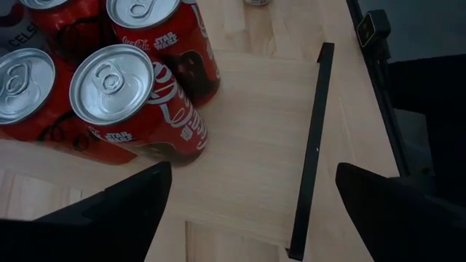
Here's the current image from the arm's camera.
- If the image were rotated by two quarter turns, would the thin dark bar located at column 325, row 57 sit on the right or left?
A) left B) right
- A)
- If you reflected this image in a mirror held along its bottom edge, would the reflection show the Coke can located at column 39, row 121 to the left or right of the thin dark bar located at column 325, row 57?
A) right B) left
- B)
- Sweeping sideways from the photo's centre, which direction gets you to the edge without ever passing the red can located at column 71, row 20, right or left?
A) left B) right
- B)
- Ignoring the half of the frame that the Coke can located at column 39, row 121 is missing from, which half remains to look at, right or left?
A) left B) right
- A)
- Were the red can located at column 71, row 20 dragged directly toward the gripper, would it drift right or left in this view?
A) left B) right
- B)
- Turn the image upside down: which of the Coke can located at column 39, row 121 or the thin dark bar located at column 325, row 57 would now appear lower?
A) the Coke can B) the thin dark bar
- B)
